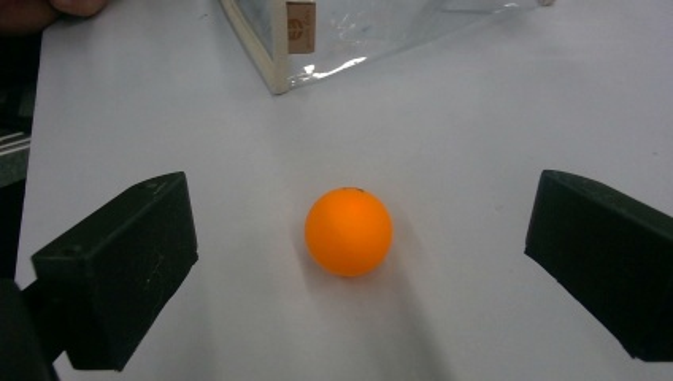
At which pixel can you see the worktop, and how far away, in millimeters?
[476, 119], 217 millimeters

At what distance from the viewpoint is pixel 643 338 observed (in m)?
0.06

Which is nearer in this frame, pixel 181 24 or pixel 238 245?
pixel 238 245

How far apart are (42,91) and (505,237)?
1.065ft

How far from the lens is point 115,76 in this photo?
0.26m

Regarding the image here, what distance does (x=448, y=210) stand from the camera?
18.3cm

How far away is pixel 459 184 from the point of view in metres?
0.19

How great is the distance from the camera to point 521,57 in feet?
0.81

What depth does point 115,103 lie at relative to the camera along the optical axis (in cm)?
23.9

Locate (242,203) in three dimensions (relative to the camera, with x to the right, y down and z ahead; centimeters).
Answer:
(-5.2, 0.7, 19.1)

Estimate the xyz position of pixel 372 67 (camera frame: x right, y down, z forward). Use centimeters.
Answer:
(2.7, -8.9, 24.7)

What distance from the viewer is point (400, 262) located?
6.67 inches

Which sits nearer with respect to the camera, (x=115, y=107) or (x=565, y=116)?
(x=565, y=116)

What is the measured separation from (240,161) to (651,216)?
18.6 centimetres

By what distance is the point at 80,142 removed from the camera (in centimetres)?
22.2

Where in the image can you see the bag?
(318,48)

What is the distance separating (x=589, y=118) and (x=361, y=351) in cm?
19.8

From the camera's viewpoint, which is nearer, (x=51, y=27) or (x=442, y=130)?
(x=442, y=130)

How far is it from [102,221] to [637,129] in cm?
27.1
